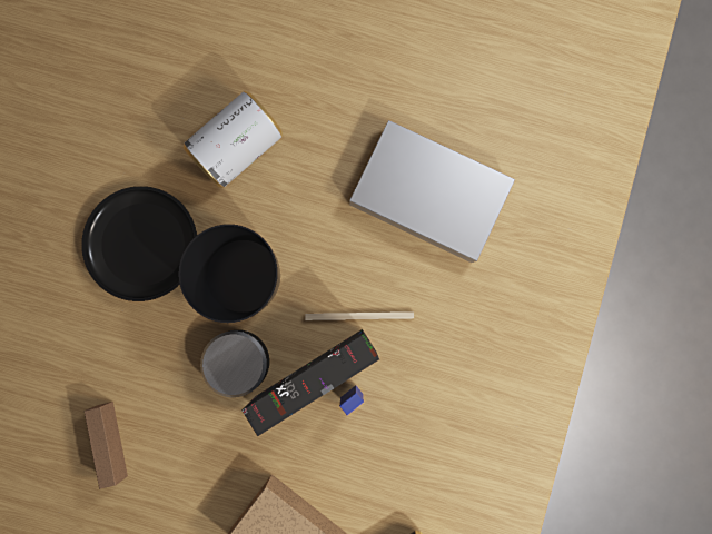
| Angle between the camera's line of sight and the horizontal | 87° |
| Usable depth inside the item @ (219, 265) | 86 mm |
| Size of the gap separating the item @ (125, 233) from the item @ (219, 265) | 14 mm |
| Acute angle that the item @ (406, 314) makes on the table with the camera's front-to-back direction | 87° |
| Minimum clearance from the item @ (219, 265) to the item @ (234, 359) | 18 mm |
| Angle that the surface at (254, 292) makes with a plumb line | 90° |
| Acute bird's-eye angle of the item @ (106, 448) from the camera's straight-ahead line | 15° |
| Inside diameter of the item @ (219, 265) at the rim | 113 mm |
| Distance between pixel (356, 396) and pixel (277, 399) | 99 mm |
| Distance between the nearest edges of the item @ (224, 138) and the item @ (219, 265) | 62 mm |
